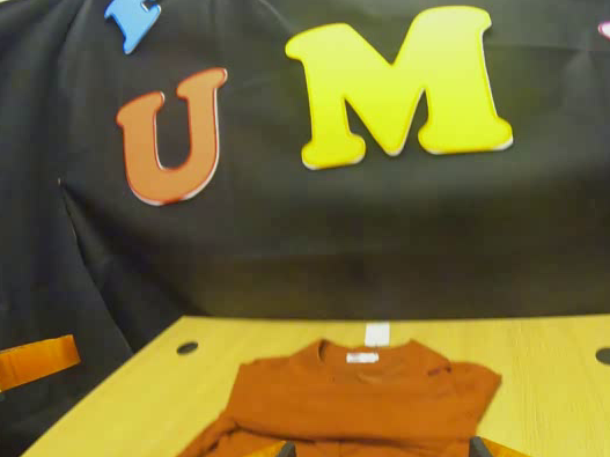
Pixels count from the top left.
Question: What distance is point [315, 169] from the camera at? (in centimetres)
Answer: 68.9

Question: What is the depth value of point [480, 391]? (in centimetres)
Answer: 43.8

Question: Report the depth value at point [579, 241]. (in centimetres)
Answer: 53.2

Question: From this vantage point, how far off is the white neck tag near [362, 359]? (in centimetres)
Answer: 60.5

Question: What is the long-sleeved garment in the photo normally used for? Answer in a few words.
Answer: Wearing on the upper body

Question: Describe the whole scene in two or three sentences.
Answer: A rust-orange garment lies spread out in front of the camera, with a white label at its neck. Behind it hangs a dark cloth decorated with large colourful letters, including an orange U and a yellow M. Parts of what looks like a gripper show at the bottom edge.

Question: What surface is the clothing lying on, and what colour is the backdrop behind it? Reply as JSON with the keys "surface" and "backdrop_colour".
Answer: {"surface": "light wood-coloured table", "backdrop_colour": "black"}

